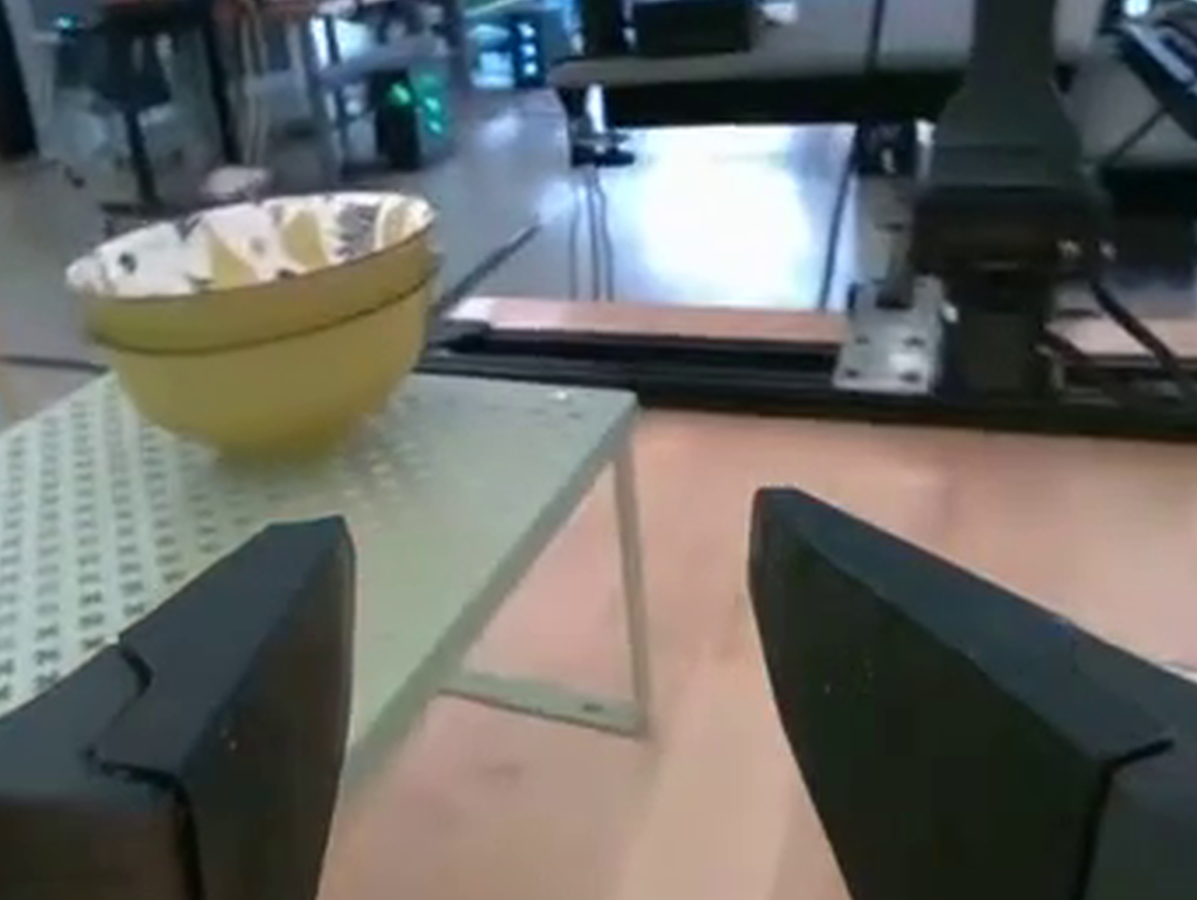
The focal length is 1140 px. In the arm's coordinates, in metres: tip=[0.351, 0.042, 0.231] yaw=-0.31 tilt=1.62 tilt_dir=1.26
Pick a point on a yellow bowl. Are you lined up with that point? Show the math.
Yellow bowl: at (260, 397)
Where the gripper would land if lowered straight down: below the picture
Gap right in the picture ~ -0.067 m
Gap up in the picture ~ 0.210 m
Picture right, in the arm's axes = (cos(yaw), sin(yaw)) = (cos(-0.31), sin(-0.31)) = (0.952, -0.305)
Picture up, in the arm's axes = (-sin(yaw), cos(yaw)) = (0.305, 0.952)
Move = gap right * picture right + gap up * picture up = -0.067 * (0.952, -0.305) + 0.210 * (0.305, 0.952) = (0.000, 0.220) m
New position = tip + move = (0.351, 0.042) + (0.000, 0.220) = (0.351, 0.262) m
Length of the move = sqrt(0.000**2 + 0.220**2) = 0.220 m
Lined up (within 0.02 m)? 0.220 >= 0.02, so no
